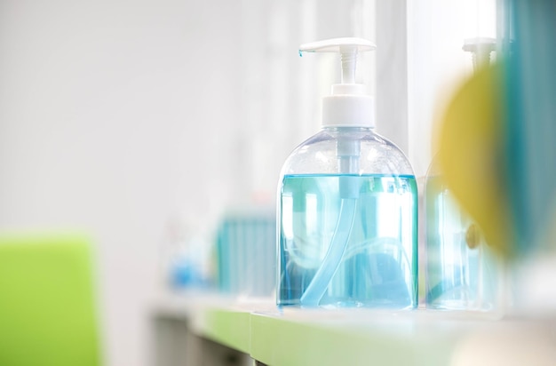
**Question:** How far away does the bottle neck @ (348, 129) sit from the point where this was shot?
A: 0.848 m
B: 1.555 m
C: 0.252 m
D: 0.462 m
**Answer:** A: 0.848 m

**Question:** How far away does the pump nozzle @ (346, 91) sit from the point where this was shot?
A: 1.351 m
B: 0.854 m
**Answer:** B: 0.854 m

**Question:** How far away does point (504, 118) sit from the point where this was shot?
A: 0.698 m
B: 0.351 m
**Answer:** A: 0.698 m

**Question:** How far away does the white pump dispenser @ (345, 206) sit from the point where this was shot?
A: 0.816 m
B: 1.241 m
**Answer:** A: 0.816 m

**Question:** How far away does point (528, 299) sit from the point where this was shot?
A: 0.669 m
B: 0.305 m
**Answer:** A: 0.669 m

